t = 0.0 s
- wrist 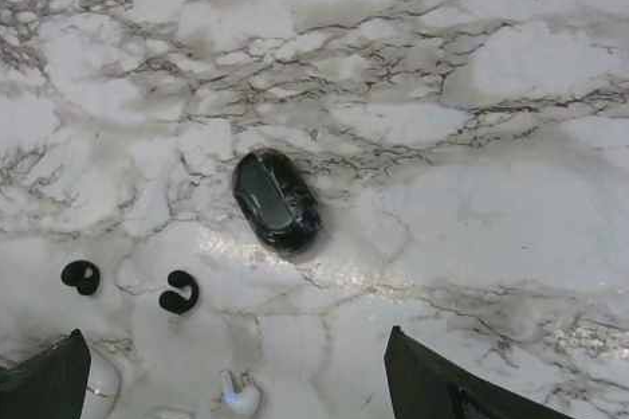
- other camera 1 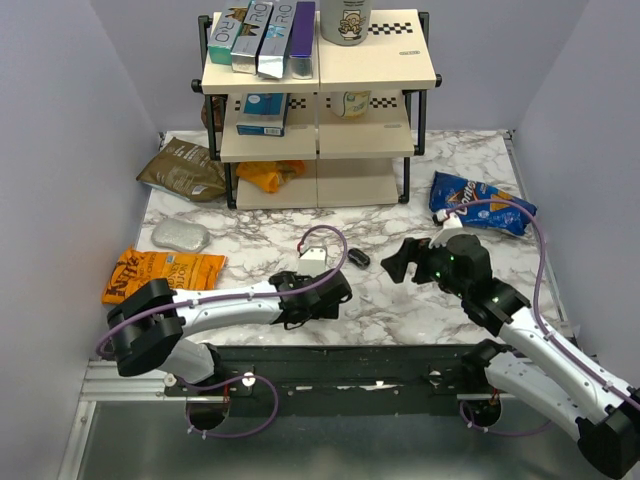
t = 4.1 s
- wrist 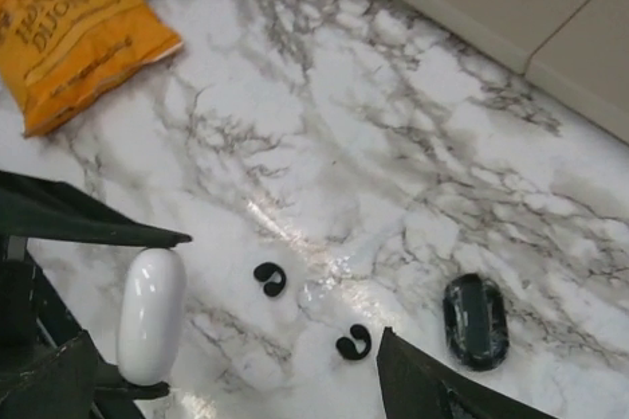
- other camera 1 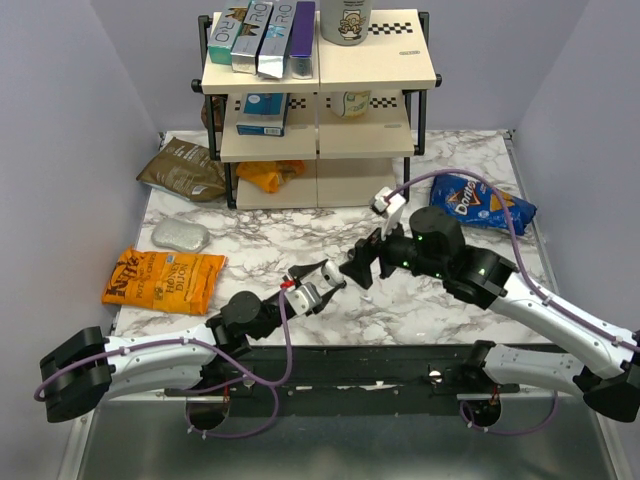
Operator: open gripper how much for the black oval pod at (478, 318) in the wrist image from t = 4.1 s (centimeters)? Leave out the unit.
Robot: 3.9
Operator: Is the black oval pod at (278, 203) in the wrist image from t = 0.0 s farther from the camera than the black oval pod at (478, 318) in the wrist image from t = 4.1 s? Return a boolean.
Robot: False
